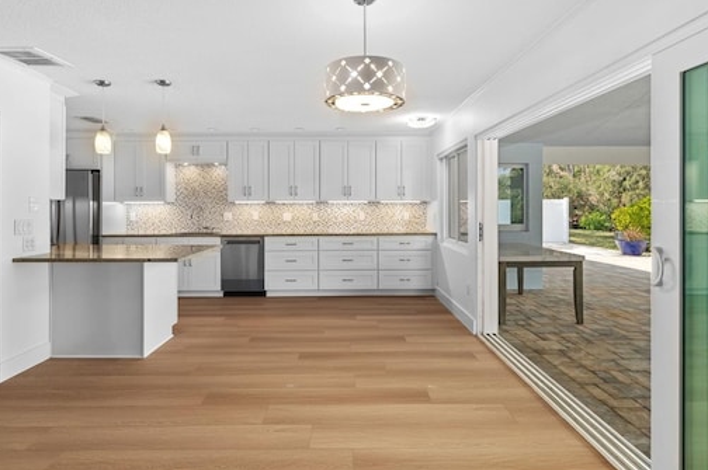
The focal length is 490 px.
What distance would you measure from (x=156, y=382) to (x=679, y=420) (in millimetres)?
3183

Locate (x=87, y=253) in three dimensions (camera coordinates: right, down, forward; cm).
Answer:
(-231, 16, 424)

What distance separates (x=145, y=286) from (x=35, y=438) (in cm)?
161

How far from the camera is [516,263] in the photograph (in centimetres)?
501

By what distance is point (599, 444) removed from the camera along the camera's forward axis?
260 cm

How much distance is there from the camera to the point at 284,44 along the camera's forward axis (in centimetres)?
329

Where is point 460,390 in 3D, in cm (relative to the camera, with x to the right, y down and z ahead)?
(73, 106, 340)

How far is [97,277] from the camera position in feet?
13.8

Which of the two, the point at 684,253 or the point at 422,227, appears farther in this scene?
the point at 422,227

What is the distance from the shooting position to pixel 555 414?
3029mm

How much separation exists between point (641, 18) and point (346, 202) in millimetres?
5602

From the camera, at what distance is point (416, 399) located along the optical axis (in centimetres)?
326

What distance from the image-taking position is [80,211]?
6.60 m

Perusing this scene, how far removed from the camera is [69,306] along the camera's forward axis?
166 inches

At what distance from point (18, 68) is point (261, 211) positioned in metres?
4.04

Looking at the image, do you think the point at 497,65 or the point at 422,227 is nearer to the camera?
the point at 497,65

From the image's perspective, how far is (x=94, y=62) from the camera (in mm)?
3662

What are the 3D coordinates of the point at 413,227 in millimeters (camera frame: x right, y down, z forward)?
(923, -115, 7585)

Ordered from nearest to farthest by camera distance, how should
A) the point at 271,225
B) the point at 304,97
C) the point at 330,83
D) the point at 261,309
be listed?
the point at 330,83
the point at 304,97
the point at 261,309
the point at 271,225

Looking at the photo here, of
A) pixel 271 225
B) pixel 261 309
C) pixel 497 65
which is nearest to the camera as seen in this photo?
pixel 497 65

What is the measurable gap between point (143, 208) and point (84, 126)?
4.71ft

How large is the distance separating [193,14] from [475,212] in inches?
122

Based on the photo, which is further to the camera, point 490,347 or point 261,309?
point 261,309
